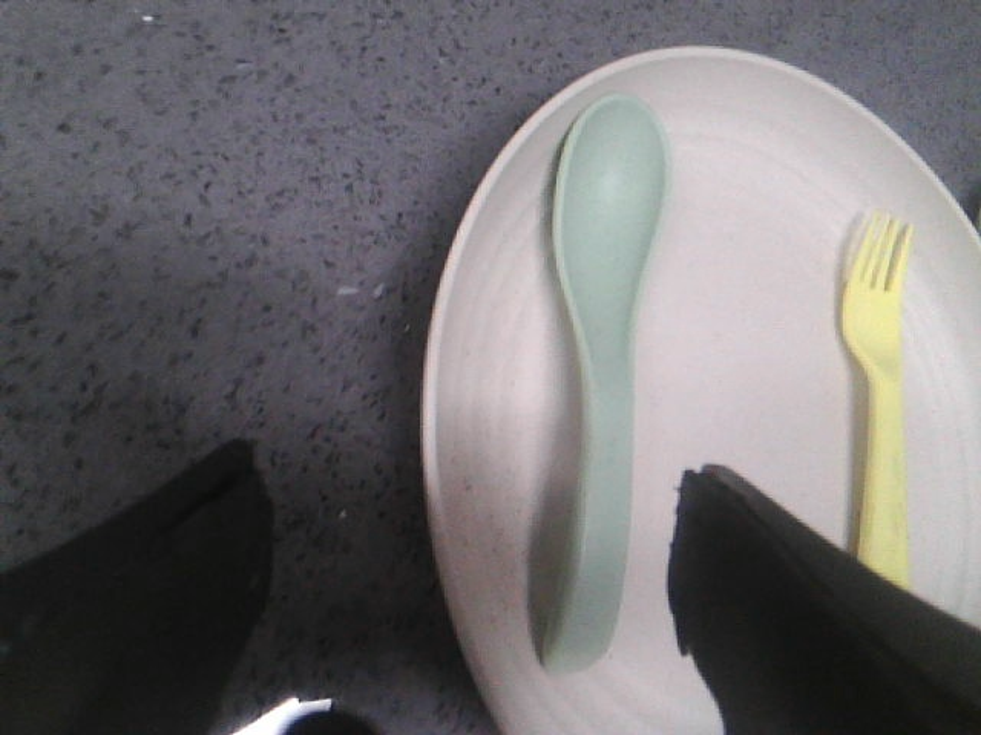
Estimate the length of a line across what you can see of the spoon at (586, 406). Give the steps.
Actual size: about 15.3 cm
Edge pixels: (558, 672), (620, 95)
Apparent size = sqrt((620 - 558)^2 + (672 - 95)^2) = 580 px
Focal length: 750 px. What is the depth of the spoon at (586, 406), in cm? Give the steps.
Distance from the camera = focal length * actual size / apparent size = 750 * 15.3 / 580 = 19.8 cm
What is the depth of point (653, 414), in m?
0.221
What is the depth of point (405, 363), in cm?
19.1
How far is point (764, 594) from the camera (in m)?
0.086
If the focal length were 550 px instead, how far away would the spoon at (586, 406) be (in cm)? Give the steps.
Distance from the camera = focal length * actual size / apparent size = 550 * 15.3 / 580 = 14.5 cm
